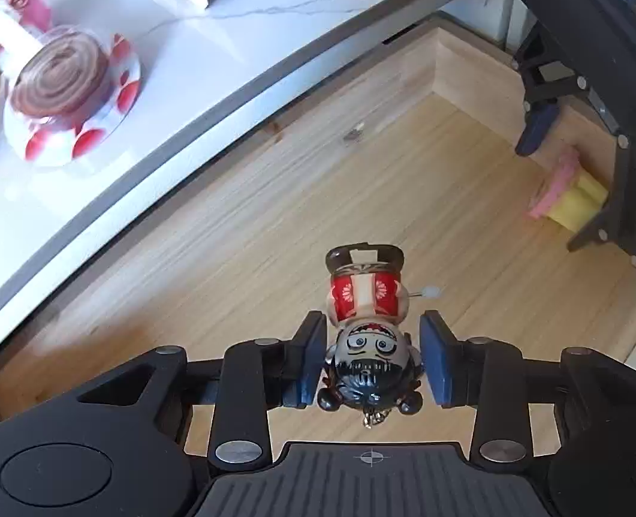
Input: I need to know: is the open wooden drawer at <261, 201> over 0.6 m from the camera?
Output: no
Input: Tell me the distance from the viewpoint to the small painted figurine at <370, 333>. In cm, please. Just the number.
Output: 13.0
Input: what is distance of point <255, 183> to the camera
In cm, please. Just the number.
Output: 29.0
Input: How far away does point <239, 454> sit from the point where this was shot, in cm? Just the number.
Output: 6.6
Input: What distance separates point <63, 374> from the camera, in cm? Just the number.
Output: 26.5
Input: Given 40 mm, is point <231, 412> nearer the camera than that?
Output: no
